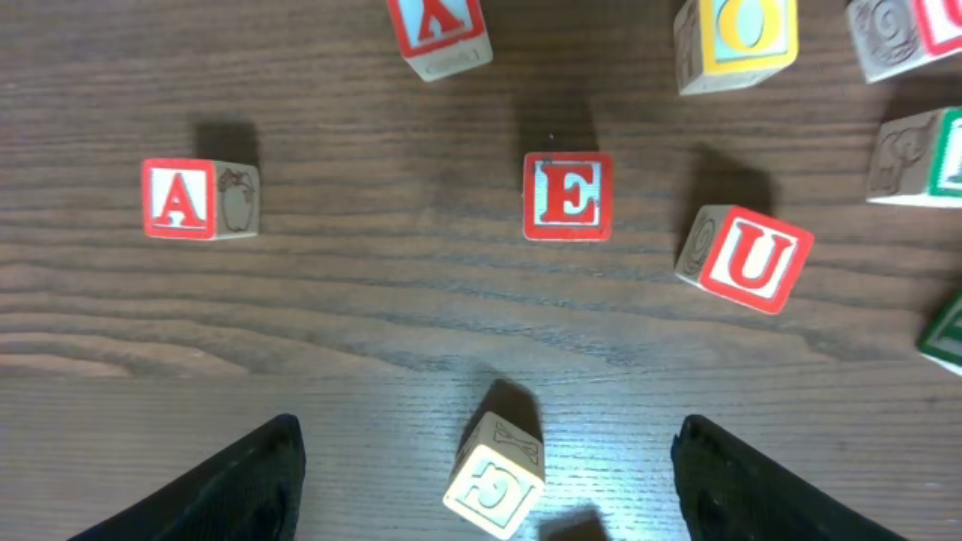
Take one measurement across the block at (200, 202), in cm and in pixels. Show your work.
Actual span ≈ 3.0 cm
Edges: (200, 160), (200, 239)
Span in the image = 239 − 160 = 79 px
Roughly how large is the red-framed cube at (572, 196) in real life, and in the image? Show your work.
Actual span ≈ 3.0 cm
Edges: (523, 196), (612, 196)
Span in the image = 612 − 523 = 89 px
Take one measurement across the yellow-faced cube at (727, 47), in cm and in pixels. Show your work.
Actual span ≈ 3.8 cm
Edges: (677, 47), (797, 47)
Span in the image = 797 − 677 = 120 px
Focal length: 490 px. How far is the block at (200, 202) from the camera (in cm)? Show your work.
Distance from the camera = focal length × actual span / span in the image = 490 × 3.0 / 79 = 18.6 cm
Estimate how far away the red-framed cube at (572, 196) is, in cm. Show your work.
Distance from the camera = focal length × actual span / span in the image = 490 × 3.0 / 89 = 16.5 cm
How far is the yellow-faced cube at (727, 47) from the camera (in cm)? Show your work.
Distance from the camera = focal length × actual span / span in the image = 490 × 3.8 / 120 = 15.5 cm
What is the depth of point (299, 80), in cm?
20.3
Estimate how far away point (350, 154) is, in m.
0.205
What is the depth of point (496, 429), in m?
0.200
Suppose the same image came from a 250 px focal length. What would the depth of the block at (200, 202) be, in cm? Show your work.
Distance from the camera = focal length × actual span / span in the image = 250 × 3.0 / 79 = 9.5 cm
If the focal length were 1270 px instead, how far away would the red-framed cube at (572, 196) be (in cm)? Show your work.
Distance from the camera = focal length × actual span / span in the image = 1270 × 3.0 / 89 = 42.8 cm
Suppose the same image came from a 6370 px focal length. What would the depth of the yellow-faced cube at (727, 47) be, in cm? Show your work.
Distance from the camera = focal length × actual span / span in the image = 6370 × 3.8 / 120 = 201.7 cm
